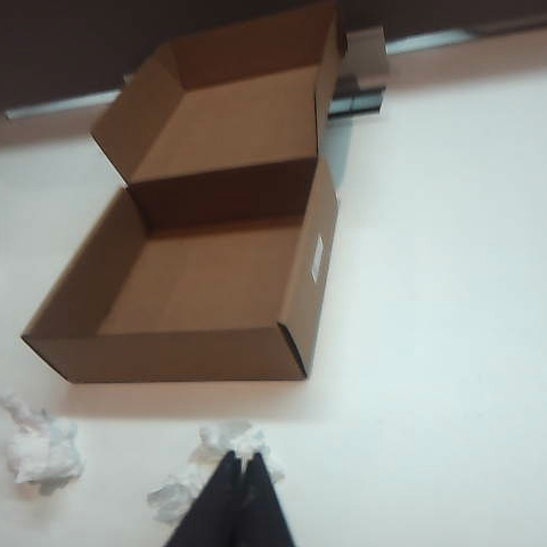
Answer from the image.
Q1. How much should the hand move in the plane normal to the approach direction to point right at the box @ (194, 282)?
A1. 8.7 cm to the left and 16.7 cm down

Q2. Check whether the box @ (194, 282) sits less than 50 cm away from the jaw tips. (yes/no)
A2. yes

